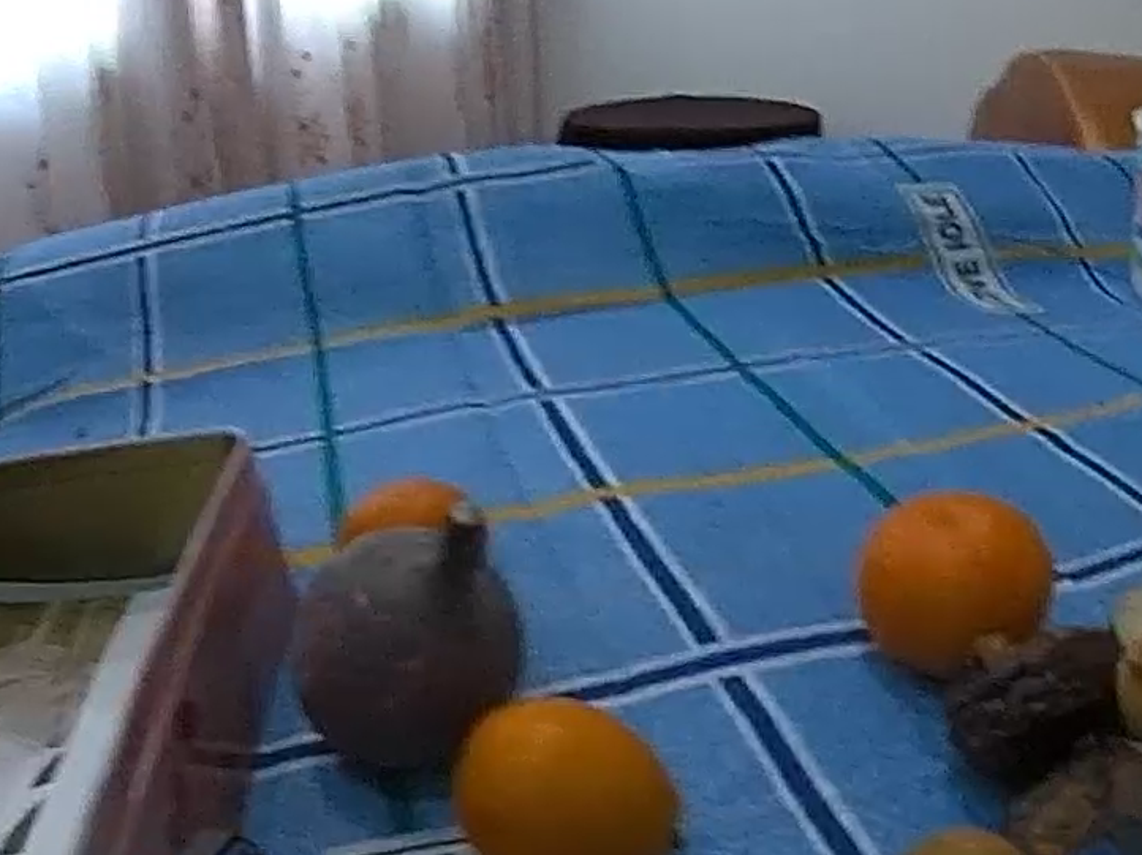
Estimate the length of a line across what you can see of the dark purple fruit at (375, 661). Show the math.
Actual size ≈ 4.8 cm
Endpoints: (296, 688), (520, 614)
Size in the image = √((520 - 296)² + (688 - 614)²) = 236 px
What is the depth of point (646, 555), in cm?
26.1
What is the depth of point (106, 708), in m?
0.21
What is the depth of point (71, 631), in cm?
23.4
